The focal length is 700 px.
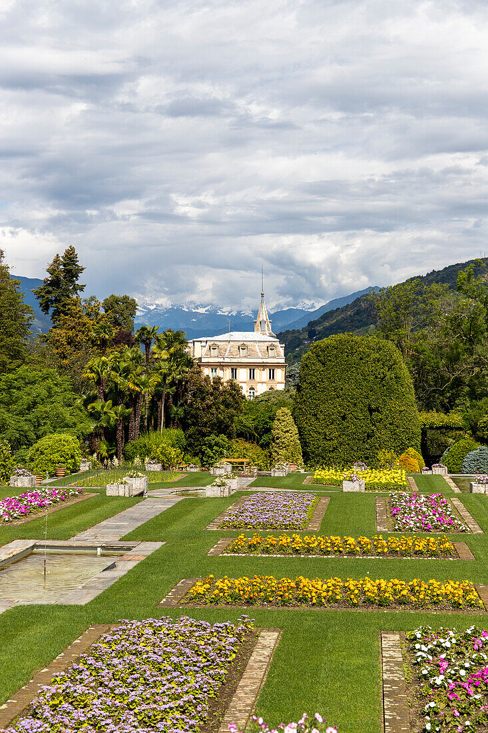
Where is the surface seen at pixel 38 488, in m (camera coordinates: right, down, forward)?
(-8.08, 4.82, 27.70)

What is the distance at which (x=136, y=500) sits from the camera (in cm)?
2634

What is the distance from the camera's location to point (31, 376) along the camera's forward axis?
39375 mm

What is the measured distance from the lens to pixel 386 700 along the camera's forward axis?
402 inches

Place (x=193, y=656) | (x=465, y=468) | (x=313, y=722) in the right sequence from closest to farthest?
(x=313, y=722), (x=193, y=656), (x=465, y=468)

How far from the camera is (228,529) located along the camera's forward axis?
2202 centimetres

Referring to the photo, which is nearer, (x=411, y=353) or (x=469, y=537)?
(x=469, y=537)

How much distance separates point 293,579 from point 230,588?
1793mm

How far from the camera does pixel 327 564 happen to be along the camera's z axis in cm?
1755

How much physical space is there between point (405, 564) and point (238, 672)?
7538 millimetres

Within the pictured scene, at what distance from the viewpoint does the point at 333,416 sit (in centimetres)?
4241

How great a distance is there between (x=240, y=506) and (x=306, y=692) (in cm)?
1444

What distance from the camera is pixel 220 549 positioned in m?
19.4

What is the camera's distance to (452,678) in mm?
10609

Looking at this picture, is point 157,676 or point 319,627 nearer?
point 157,676

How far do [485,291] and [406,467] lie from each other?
19471 mm

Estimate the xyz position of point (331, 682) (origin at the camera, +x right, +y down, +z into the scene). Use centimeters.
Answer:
(135, 485, 1079)

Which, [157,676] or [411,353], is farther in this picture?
[411,353]

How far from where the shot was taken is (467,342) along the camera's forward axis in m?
53.2

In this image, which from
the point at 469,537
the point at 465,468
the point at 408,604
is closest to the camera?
the point at 408,604

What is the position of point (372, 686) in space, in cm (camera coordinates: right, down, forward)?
(195, 486, 1069)

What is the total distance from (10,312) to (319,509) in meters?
34.5

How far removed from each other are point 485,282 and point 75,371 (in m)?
35.4
